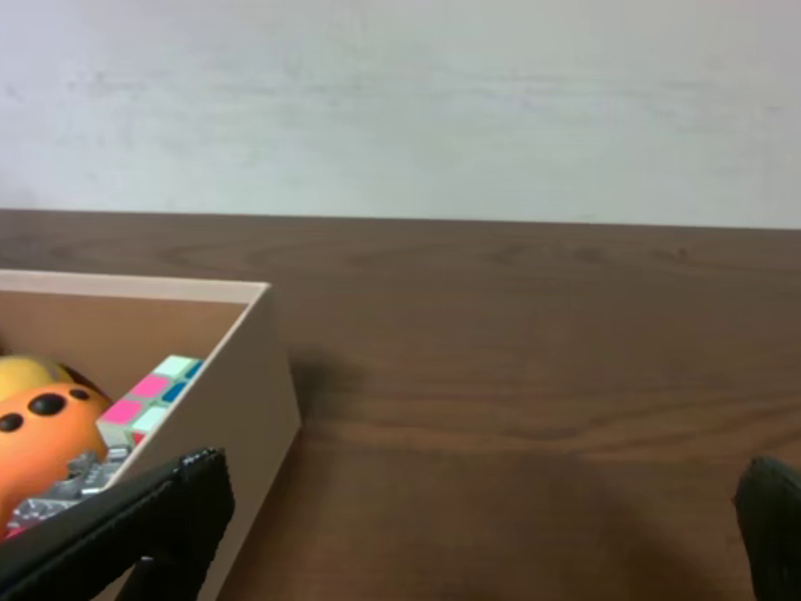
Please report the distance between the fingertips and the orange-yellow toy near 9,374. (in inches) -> About 12.7 inches
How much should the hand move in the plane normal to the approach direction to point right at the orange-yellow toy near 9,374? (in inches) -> Left 10.1 inches, down 3.5 inches
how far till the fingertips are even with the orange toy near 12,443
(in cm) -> About 11.9 centimetres
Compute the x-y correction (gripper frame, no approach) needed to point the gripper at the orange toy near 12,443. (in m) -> Left 0.210 metres, down 0.088 metres
